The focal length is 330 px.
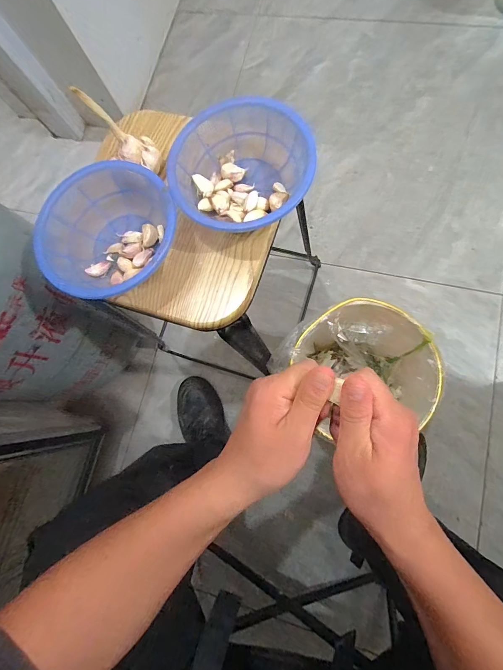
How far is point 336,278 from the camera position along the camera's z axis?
2.691 ft

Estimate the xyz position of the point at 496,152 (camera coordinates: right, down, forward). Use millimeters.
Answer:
(654, -490, 844)

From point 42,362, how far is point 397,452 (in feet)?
1.73

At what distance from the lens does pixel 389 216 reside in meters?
0.85

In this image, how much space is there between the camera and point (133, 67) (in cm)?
95.9

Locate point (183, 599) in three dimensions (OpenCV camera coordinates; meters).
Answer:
(-0.080, 0.311, 0.402)

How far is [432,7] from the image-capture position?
987 mm

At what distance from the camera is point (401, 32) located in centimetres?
98.0

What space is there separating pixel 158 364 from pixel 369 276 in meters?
0.58

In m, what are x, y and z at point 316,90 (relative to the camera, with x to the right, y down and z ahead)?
(0.197, -0.741, 0.963)

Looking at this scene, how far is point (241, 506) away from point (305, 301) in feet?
2.06

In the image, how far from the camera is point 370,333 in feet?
1.74

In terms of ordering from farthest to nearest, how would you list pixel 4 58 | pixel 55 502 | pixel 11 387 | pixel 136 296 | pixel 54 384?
pixel 4 58, pixel 55 502, pixel 54 384, pixel 11 387, pixel 136 296

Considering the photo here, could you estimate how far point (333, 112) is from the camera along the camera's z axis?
944 millimetres

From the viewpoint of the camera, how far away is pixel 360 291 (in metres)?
0.81

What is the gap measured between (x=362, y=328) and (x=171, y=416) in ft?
1.68

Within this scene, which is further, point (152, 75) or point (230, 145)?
point (152, 75)

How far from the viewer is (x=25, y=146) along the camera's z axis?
3.498 feet

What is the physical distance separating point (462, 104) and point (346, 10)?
526 millimetres

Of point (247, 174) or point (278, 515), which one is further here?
point (278, 515)

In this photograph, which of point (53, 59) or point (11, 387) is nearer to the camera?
point (11, 387)

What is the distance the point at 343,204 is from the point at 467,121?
0.43 meters

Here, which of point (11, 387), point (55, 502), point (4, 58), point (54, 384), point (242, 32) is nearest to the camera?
point (11, 387)
